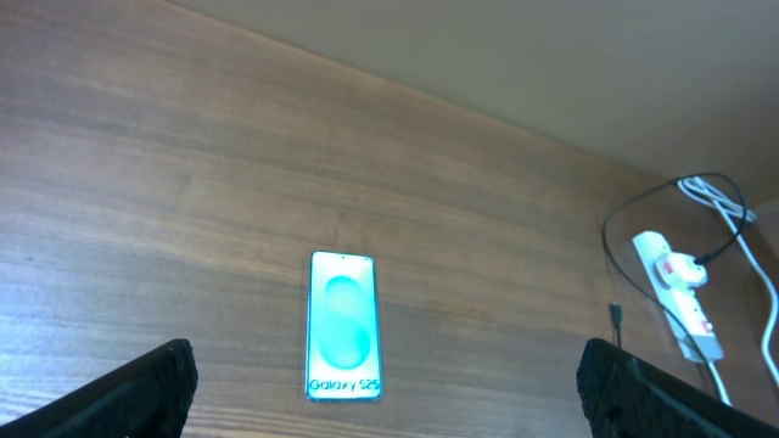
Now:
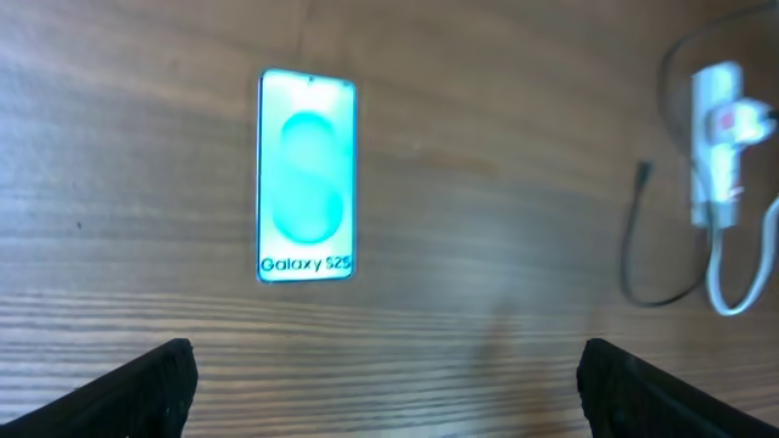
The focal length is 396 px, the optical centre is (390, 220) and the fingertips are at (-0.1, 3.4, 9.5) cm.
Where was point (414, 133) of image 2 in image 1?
[419, 289]
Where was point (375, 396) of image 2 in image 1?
out of view
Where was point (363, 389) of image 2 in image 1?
out of view
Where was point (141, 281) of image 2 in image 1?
[222, 397]
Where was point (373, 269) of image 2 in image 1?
[398, 394]
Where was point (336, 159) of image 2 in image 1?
[363, 307]
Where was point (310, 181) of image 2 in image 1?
[345, 322]
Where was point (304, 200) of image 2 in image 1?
[341, 335]
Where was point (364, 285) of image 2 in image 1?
[392, 408]
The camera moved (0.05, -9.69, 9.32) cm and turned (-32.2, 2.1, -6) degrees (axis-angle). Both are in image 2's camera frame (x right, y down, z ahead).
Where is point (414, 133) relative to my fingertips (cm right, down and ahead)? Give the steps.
In image 1: (419, 289)
Lens distortion: small
With the camera's turn undone = (419, 289) rotated by (32.2, -2.1, 6) degrees = (410, 60)
Shift in y = 60 - 133 = -73 px
Pixels from centre = 60 - 220 = -160 px
Depth = (focal length · move down - pixels from centre · move ahead) / shift = (396 · (-9.69) - (-160) · 9.32) / (-73) = (-3837.24 - (-1491.2)) / (-73) = -2346.04 / (-73) = 32.1 cm
Right of the camera = (x - centre x) · depth / focal length = (414 - 390) · 32.1 / 396 = 1.9 cm
Down from the camera = (y - centre y) · depth / focal length = (133 - 220) · 32.1 / 396 = -7.1 cm
From the fingertips = (right, down, depth) - fingertips = (1.9, -7.1, 32.1) - (-0.1, 3.4, 9.5) = (2.0, -10.5, 22.6) cm
Between the fingers? no
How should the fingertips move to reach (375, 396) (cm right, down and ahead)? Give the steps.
In image 1: out of view, so can't triangulate
Depth ≈ 30.7 cm
Right of the camera = (x - centre x) · depth / focal length = (375 - 390) · 30.7 / 396 = -1.2 cm
Down from the camera = (y - centre y) · depth / focal length = (396 - 220) · 30.7 / 396 = 13.6 cm
From the fingertips = (right, down, depth) - fingertips = (-1.2, 13.6, 30.7) - (-0.1, 3.4, 9.5) = (-1.1, 10.2, 21.2) cm
Between the fingers? no
